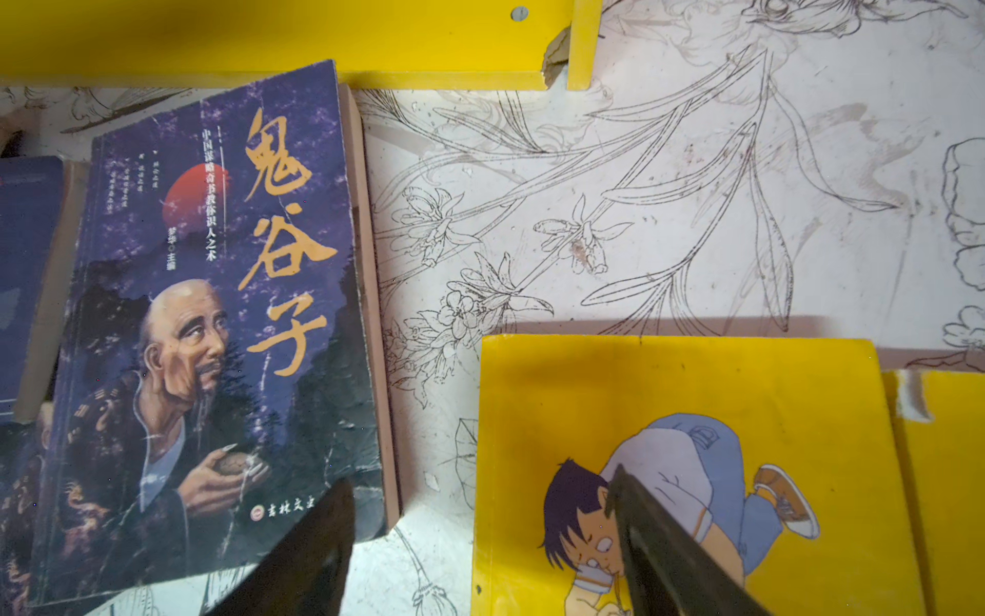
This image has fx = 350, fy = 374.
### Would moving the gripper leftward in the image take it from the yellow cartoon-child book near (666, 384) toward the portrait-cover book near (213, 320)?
Yes

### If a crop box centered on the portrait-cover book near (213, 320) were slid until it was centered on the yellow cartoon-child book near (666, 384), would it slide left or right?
Right

